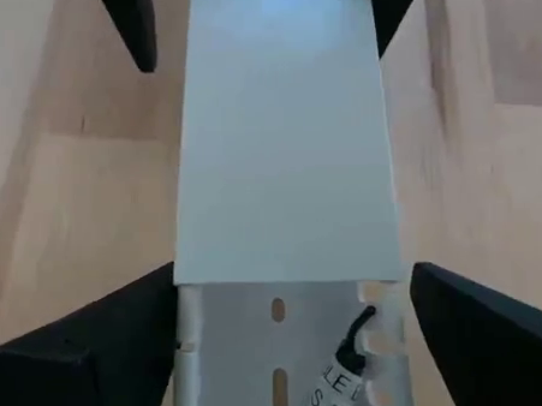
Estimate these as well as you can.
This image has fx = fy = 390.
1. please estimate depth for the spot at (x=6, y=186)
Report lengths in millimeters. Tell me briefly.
The camera is separated from the spot at (x=6, y=186) by 139mm.
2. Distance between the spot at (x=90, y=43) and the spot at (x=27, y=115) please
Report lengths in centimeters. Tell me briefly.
Measured point to point, the spot at (x=90, y=43) and the spot at (x=27, y=115) are 3.8cm apart.
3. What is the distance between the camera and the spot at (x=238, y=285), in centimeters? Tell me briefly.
The spot at (x=238, y=285) is at a depth of 8.7cm.
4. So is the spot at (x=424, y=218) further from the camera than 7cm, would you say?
Yes.
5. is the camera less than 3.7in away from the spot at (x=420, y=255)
No.
